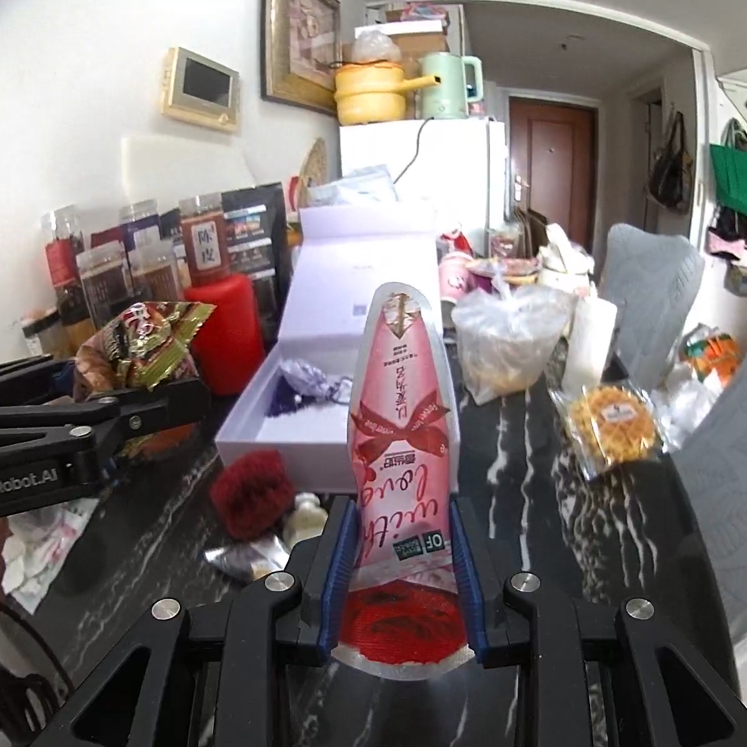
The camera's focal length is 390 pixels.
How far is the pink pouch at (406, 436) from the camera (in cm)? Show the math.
Actual size ≈ 3.6 cm
Endpoints: (347, 436), (448, 436)
Apparent size = 448 - 347 = 101 px
Distance = focal length × actual size / apparent size = 390 × 3.6 / 101 = 13.9 cm
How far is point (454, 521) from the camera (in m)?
0.110
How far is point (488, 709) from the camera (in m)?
0.181
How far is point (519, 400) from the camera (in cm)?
47.2
